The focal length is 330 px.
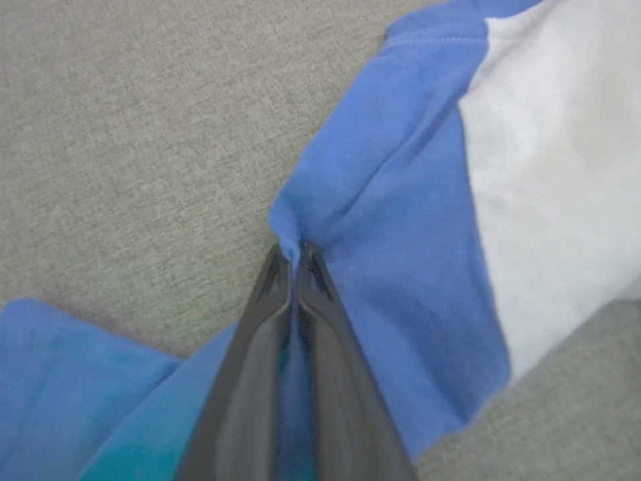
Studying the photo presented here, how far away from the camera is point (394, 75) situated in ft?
0.37

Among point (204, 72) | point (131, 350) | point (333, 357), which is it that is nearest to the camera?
point (333, 357)

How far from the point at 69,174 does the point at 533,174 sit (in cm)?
15.6

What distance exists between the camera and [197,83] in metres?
0.12

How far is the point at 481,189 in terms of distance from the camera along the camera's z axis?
0.11 m

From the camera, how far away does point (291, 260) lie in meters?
0.10

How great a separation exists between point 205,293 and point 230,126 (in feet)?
0.19

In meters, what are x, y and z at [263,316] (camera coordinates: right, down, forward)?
(-0.014, 0.018, 0.077)

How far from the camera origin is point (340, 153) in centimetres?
10.5

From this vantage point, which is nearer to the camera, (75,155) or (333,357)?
(333,357)

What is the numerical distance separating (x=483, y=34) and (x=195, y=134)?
0.366 ft

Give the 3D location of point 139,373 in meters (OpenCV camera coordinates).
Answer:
(-0.052, 0.039, 0.090)

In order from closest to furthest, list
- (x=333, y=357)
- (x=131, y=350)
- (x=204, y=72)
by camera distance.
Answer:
(x=333, y=357) → (x=131, y=350) → (x=204, y=72)

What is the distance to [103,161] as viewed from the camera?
0.355 feet

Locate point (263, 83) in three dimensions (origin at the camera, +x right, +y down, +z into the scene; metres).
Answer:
(-0.021, -0.058, 0.117)

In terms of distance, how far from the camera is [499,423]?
0.10 meters

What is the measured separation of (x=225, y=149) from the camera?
0.363ft

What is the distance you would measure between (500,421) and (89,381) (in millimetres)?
118

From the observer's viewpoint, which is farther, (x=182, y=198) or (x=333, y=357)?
(x=182, y=198)

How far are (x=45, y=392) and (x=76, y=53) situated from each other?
5.06 inches

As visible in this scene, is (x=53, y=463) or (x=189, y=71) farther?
(x=189, y=71)

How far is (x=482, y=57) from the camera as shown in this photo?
0.12 meters

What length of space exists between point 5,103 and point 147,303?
106 mm
